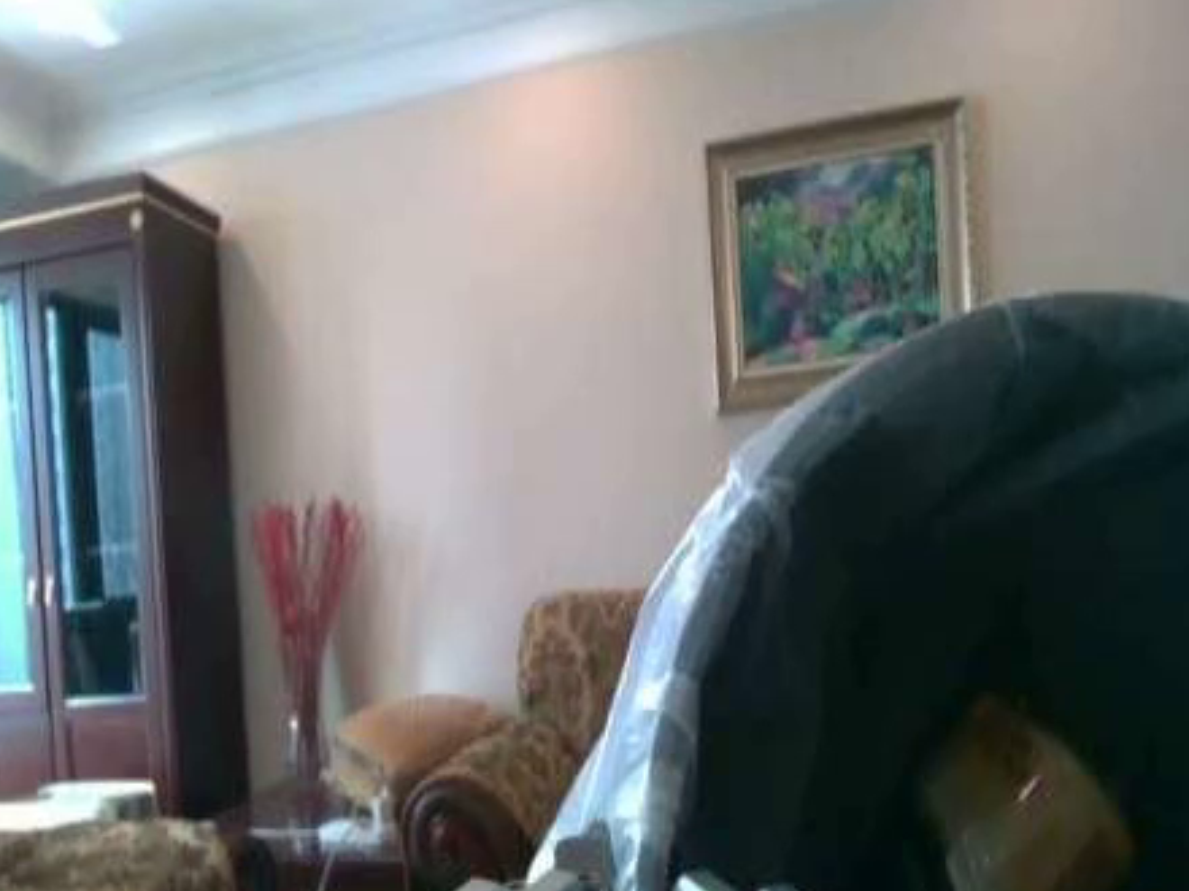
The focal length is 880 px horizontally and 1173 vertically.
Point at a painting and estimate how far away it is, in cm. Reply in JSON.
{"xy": [836, 241], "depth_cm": 275.1}
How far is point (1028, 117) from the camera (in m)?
2.639
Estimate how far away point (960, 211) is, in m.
2.655
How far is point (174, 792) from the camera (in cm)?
286.6
